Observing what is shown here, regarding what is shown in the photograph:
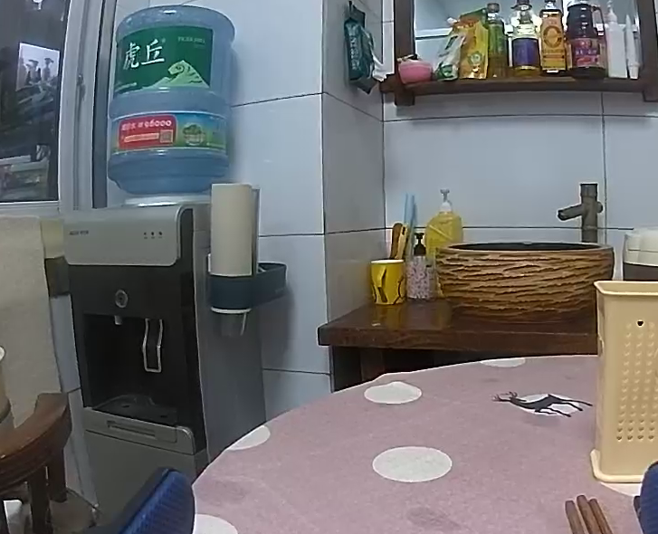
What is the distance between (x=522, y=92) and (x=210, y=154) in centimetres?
81.5

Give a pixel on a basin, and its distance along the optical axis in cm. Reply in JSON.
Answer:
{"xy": [525, 276], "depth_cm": 97.6}

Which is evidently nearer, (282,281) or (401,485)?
(401,485)

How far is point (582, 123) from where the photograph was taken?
4.240 feet

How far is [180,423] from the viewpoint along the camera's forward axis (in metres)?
1.02

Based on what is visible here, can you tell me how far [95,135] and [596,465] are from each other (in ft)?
3.94

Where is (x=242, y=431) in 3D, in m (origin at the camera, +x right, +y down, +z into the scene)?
(-0.195, 0.350, 1.159)

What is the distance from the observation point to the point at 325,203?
3.819 feet

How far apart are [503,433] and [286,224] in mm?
780

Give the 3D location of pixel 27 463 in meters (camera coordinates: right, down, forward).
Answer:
(-0.307, 0.184, 0.469)

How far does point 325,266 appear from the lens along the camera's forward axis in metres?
1.16

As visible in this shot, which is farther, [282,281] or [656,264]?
[282,281]

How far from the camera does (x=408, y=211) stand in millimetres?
1466

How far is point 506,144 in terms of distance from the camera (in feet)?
4.51

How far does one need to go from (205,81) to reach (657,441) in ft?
3.26

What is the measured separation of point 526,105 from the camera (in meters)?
1.35

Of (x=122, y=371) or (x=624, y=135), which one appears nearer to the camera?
(x=122, y=371)

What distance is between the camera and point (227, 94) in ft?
3.76

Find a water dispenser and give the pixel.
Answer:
(154, 317)
